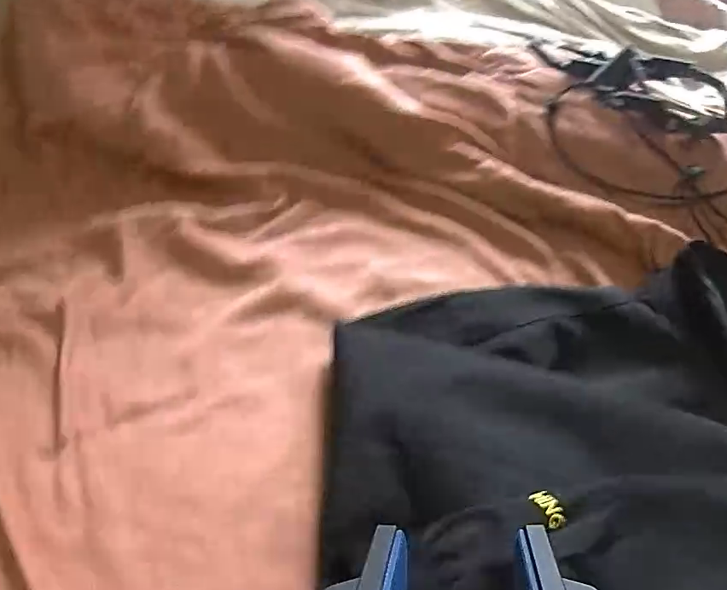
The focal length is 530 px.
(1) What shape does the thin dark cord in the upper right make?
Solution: It makes a rounded, curving loop.
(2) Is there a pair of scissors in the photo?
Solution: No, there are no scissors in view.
(3) For this image, is the camera closer to pixel x=232, y=266 or not, when compared with the black jacket @ x=691, y=494?
Solution: No.
(4) What's the distance between pixel x=700, y=309 and pixel x=232, y=266?
Solution: 30.6 cm.
(5) What distance is the small yellow logo @ x=548, y=508 from the camera at?
Solution: 19.5 cm.
(6) In this picture, how far from the camera is pixel x=73, y=439?
Solution: 25.0 cm.
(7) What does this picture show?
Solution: A black garment with small yellow lettering lies on a wrinkled orange cloth, with a tangle of dark straps or cables behind it and two gripper fingers at the bottom edge.
